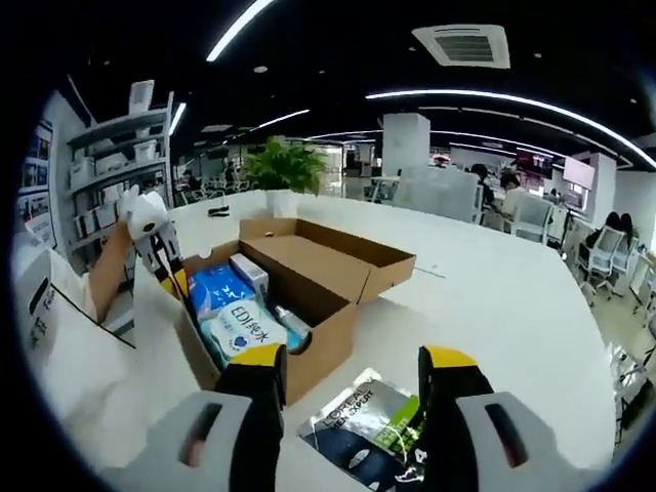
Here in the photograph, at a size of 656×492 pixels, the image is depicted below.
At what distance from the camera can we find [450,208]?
1.010m

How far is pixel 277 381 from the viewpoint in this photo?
3.03 inches

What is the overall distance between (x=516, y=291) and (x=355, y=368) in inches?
16.47

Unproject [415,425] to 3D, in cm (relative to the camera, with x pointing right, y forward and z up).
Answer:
(7.4, 16.2, -18.4)

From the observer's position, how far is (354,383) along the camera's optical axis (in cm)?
22.3

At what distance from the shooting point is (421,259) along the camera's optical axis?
545 millimetres

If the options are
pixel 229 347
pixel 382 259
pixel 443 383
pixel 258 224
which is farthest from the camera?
pixel 258 224

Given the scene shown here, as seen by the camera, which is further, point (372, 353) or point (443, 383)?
point (372, 353)

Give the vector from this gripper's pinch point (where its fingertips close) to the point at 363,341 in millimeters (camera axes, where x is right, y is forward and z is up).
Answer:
(15, 162, -76)

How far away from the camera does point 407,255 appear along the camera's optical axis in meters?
0.345

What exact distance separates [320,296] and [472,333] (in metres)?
0.252

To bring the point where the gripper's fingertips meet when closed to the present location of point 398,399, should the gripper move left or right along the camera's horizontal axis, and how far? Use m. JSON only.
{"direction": "right", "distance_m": 0.049}

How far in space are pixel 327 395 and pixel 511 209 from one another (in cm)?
262.6

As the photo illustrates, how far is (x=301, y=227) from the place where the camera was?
50.3 centimetres

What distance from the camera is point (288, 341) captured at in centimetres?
21.0

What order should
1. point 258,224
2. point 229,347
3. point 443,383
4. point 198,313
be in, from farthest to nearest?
point 258,224
point 198,313
point 229,347
point 443,383

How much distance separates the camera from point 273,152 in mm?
758

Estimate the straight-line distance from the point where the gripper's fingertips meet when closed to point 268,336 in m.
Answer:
0.130

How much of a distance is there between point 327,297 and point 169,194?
7.843ft

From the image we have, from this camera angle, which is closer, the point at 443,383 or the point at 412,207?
the point at 443,383

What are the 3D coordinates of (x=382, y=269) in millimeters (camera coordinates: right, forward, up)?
(45, 258, -23)

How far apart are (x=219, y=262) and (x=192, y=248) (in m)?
0.331

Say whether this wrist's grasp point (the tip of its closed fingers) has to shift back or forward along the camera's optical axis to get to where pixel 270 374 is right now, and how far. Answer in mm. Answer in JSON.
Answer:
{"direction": "back", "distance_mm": 52}

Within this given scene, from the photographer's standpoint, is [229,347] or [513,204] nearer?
[229,347]

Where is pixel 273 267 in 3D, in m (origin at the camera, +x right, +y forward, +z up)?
(-0.113, 0.325, -0.026)

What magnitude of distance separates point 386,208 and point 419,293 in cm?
76.8

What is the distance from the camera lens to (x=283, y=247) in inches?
15.80
